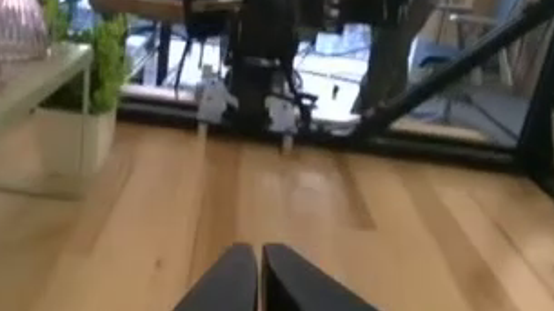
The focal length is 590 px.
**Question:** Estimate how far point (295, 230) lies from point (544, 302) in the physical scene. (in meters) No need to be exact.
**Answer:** about 0.21 m

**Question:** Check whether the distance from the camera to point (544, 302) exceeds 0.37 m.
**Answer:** yep

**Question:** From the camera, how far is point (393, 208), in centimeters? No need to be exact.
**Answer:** about 63 cm

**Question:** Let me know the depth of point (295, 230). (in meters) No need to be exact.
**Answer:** about 0.55 m

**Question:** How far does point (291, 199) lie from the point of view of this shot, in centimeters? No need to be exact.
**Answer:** about 61 cm

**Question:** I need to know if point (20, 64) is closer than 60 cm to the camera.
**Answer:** yep

